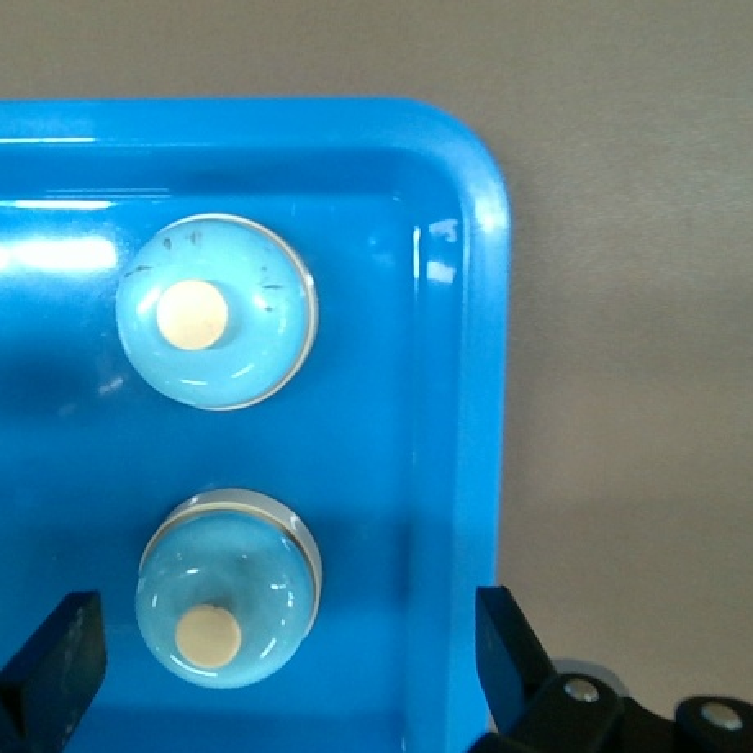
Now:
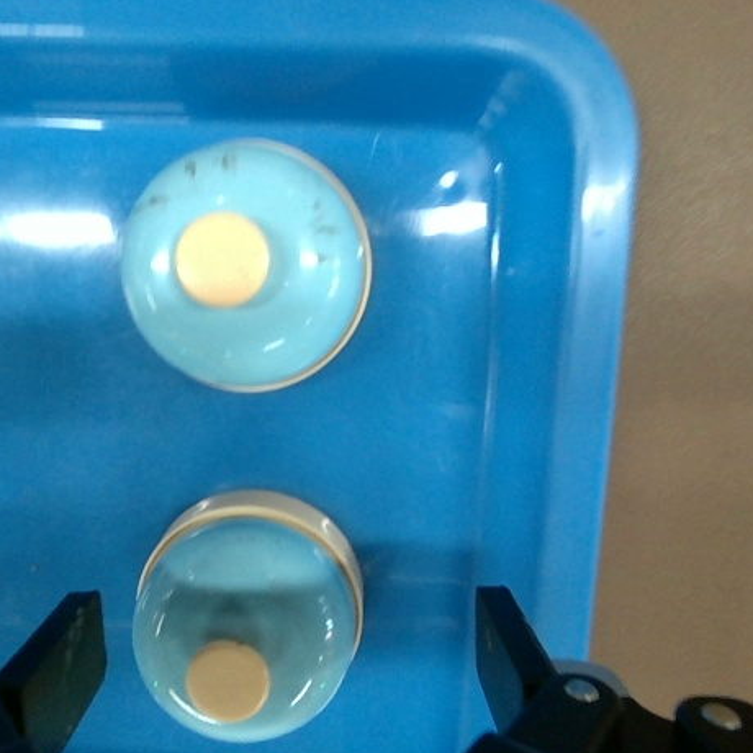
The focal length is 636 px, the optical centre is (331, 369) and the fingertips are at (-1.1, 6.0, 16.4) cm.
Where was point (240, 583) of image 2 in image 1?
[217, 563]
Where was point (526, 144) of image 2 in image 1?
[428, 209]
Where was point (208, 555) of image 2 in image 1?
[193, 541]
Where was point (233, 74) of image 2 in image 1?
[201, 165]
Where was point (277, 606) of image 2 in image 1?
[247, 580]
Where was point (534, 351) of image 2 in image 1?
[443, 366]
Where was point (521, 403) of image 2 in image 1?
[435, 408]
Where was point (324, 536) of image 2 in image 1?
[285, 523]
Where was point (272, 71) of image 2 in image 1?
[230, 162]
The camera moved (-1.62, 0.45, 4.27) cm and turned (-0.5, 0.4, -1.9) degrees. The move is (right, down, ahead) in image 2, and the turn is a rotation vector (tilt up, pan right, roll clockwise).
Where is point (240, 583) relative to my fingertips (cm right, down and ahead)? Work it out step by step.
Same point in image 1: (217, 563)
Lens distortion: small
With the camera's turn undone = (217, 563) rotated by (0.5, -0.4, 1.9) degrees = (206, 553)
Shift in x = 206 - 240 = -34 px
Pixels from centre = 206 - 331 = -125 px
Depth = (focal length * move right - pixels from centre * move ahead) / shift = (636 * (-1.62) - (-125) * 4.27) / (-34) = (-1030.32 - (-533.75)) / (-34) = -496.57 / (-34) = 14.6 cm
Right of the camera = (x - centre x) * depth / focal length = (240 - 331) * 14.6 / 636 = -2.1 cm
Down from the camera = (y - centre y) * depth / focal length = (583 - 369) * 14.6 / 636 = 4.9 cm
Offset = (right, down, depth) - fingertips = (-2.1, 4.9, 14.6) - (-1.1, 6.0, 16.4) = (-1.0, -1.1, -1.8) cm
Between the fingers? maybe
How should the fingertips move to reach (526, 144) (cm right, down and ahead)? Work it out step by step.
Same point in image 1: (428, 209)
Lens distortion: small
With the camera's turn undone = (428, 209) rotated by (0.5, -0.4, 1.9) degrees = (429, 206)
Shift in x = 429 - 526 = -97 px
Pixels from centre = 429 - 331 = 98 px
Depth = (focal length * move right - pixels from centre * move ahead) / shift = (636 * (-1.62) - 98 * 4.27) / (-97) = (-1030.32 - 418.46) / (-97) = -1448.78 / (-97) = 14.9 cm
Right of the camera = (x - centre x) * depth / focal length = (526 - 331) * 14.9 / 636 = 4.6 cm
Down from the camera = (y - centre y) * depth / focal length = (144 - 369) * 14.9 / 636 = -5.3 cm
Offset = (right, down, depth) - fingertips = (4.6, -5.3, 14.9) - (-1.1, 6.0, 16.4) = (5.7, -11.3, -1.5) cm
Between the fingers? no
